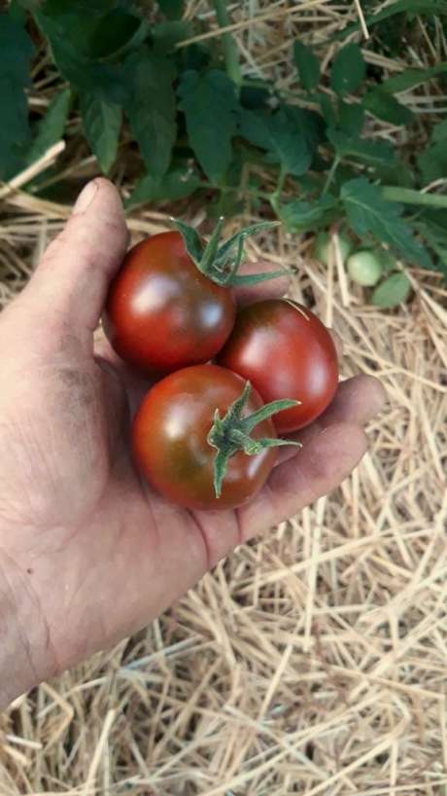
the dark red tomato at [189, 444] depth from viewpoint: 0.446 m
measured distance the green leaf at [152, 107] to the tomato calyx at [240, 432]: 0.183 m
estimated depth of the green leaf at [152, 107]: 0.544 m
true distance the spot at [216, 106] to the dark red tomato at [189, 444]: 0.175 m
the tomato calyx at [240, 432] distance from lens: 0.428 m
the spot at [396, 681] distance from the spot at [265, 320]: 0.224 m
